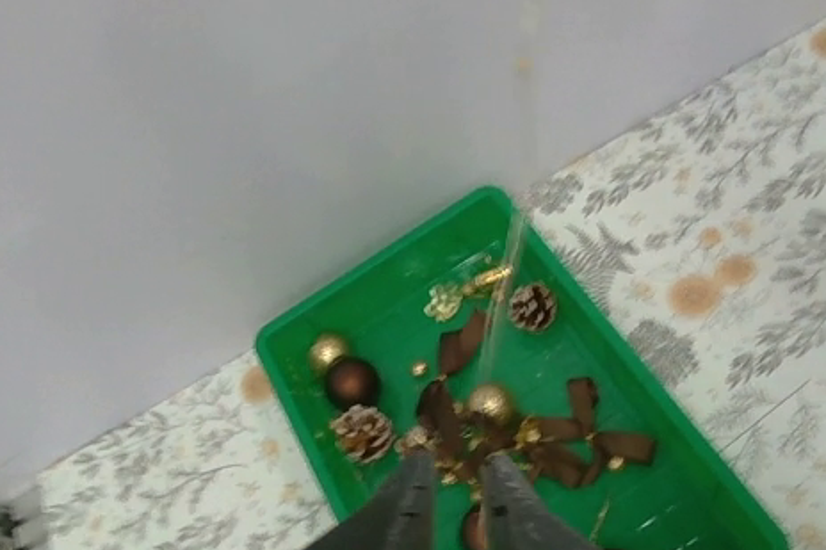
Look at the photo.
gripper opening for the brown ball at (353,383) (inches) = 1.8
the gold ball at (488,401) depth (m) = 0.530
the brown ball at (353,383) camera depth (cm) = 56.3
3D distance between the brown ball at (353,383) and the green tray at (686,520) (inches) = 10.8
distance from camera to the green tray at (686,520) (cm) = 49.3
